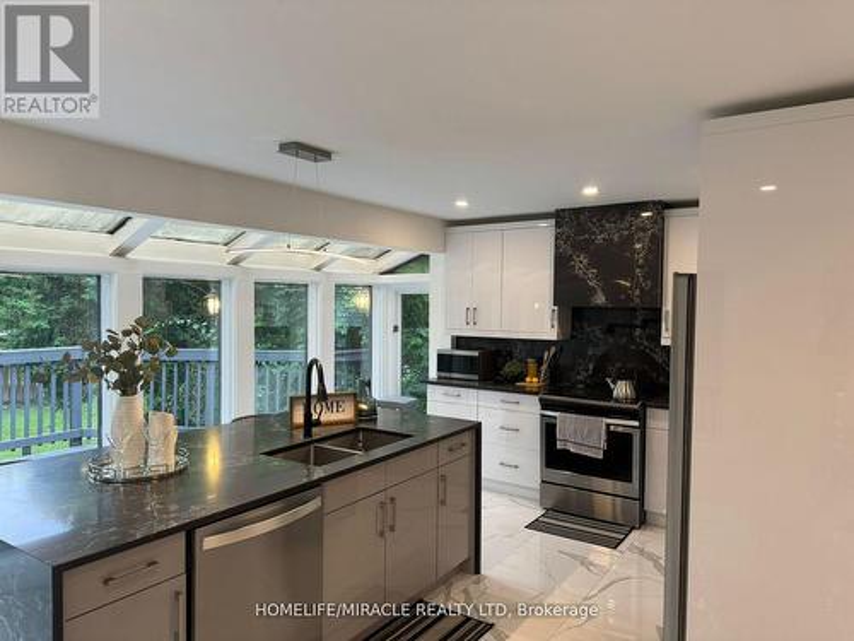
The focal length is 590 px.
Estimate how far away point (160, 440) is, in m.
2.383
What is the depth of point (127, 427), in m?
2.301
